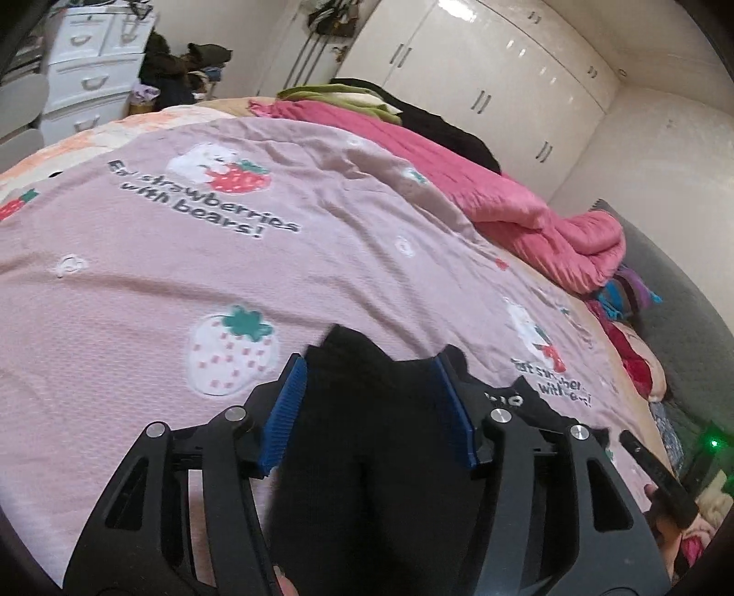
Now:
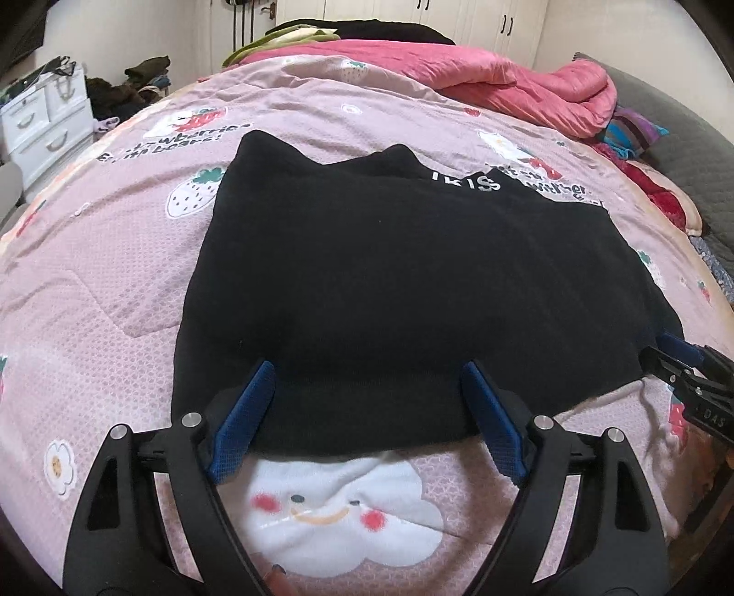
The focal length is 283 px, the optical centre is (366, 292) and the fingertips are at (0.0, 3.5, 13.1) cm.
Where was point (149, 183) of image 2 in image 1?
[162, 289]
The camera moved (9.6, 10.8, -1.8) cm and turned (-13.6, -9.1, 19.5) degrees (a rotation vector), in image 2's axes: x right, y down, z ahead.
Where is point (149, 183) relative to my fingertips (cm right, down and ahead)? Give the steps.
Same point in image 1: (162, 289)
Lens distortion: too large to triangulate
Depth by eye ≈ 20.3 cm
Right of the camera ≈ -21.5 cm
Down from the camera ≈ -10.8 cm
Offset = (right, down, depth) − fingertips = (-21.5, -10.8, 20.3) − (0.0, 3.5, 13.1) = (-21.5, -14.3, 7.2) cm
Between the fingers? no
